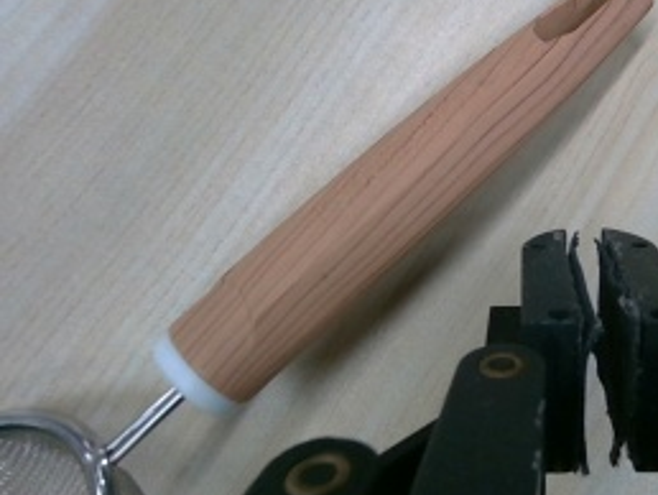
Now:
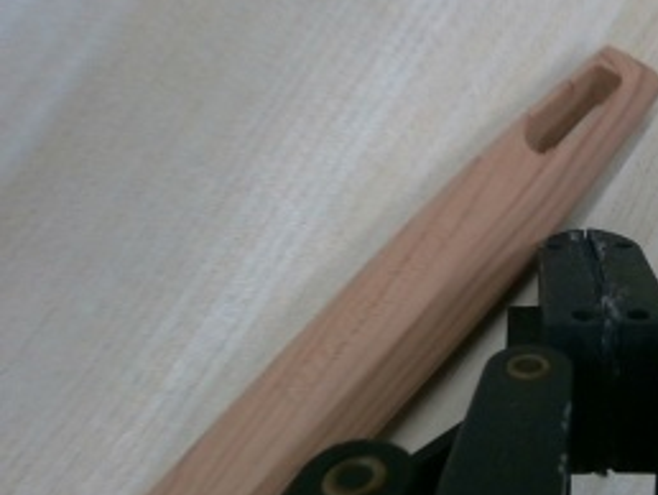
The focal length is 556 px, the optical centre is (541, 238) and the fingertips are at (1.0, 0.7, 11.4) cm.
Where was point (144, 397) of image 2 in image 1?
[176, 250]
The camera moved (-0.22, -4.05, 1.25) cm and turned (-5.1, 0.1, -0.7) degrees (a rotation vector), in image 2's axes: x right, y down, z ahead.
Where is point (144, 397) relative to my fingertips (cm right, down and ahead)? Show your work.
Match in image 1: (176, 250)
Lens distortion: small
Without the rotation = (176, 250) rotated by (5.1, -0.1, 0.7) degrees = (174, 196)
Parallax in y = 196 - 397 = -201 px
Pixels from centre = 196 - 238 = -42 px
Depth = (focal length · move down - pixels from centre · move ahead) / parallax = (556 · (-4.05) - (-42) · 1.25) / (-201) = (-2251.8 - (-52.5)) / (-201) = -2199.3 / (-201) = 10.9 cm
Right of the camera = (x - centre x) · depth / focal length = (144 - 541) · 10.9 / 556 = -7.8 cm
Down from the camera = (y - centre y) · depth / focal length = (397 - 238) · 10.9 / 556 = 3.1 cm
Offset = (right, down, depth) - fingertips = (-7.8, 3.1, 10.9) - (1.0, 0.7, 11.4) = (-8.8, 2.4, -0.5) cm
Between the fingers? no
